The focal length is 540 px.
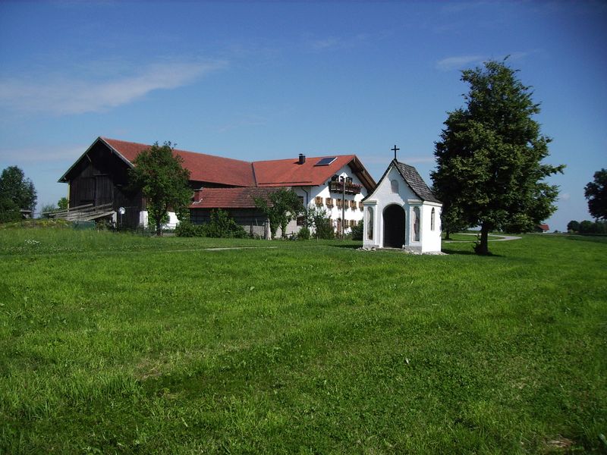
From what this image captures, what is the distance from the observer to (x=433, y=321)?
9.28m

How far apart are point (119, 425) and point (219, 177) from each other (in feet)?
164

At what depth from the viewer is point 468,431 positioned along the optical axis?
5215 mm

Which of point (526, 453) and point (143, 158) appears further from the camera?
point (143, 158)

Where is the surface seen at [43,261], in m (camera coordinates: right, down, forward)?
(-6.89, 0.90, 14.26)

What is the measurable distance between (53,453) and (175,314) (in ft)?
15.7

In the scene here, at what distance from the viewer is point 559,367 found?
7234 mm

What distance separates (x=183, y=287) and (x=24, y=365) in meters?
5.11

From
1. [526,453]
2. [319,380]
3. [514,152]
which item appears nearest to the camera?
[526,453]

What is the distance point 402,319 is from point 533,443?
14.1 feet

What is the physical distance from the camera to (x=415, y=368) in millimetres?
6895

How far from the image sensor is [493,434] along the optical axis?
5207 mm

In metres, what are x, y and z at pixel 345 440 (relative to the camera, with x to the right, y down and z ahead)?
(0.40, 2.00, 5.05)

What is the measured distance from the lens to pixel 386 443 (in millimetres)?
4992

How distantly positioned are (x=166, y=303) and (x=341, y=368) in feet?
15.1

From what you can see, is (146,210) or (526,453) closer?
(526,453)

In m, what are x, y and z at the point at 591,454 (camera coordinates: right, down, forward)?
(2.59, 2.05, 4.84)

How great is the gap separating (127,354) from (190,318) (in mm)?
1995

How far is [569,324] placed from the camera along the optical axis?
9703 millimetres

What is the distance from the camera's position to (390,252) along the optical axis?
2500 centimetres

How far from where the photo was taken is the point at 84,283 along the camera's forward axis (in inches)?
456

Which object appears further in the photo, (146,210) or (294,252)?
(146,210)

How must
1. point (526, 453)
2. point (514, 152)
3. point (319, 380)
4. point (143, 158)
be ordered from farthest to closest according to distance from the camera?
point (143, 158), point (514, 152), point (319, 380), point (526, 453)
